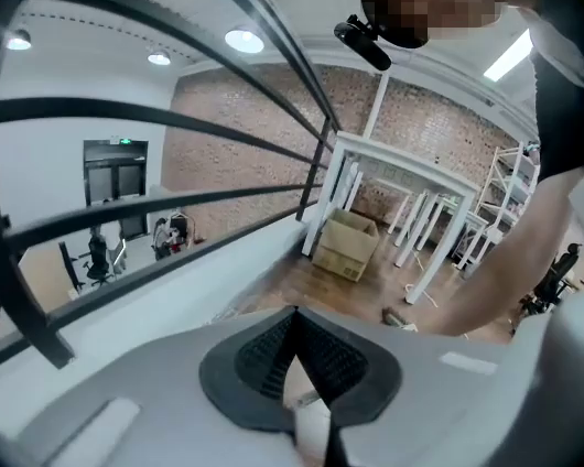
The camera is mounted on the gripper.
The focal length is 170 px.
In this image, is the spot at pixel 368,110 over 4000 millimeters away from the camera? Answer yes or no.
No
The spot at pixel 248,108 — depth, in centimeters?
260.8 centimeters
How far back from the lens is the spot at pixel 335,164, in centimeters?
81.1 centimeters
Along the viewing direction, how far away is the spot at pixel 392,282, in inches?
37.8 inches
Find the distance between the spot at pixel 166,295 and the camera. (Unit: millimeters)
380 millimeters
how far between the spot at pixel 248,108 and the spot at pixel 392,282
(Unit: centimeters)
344.9 centimeters
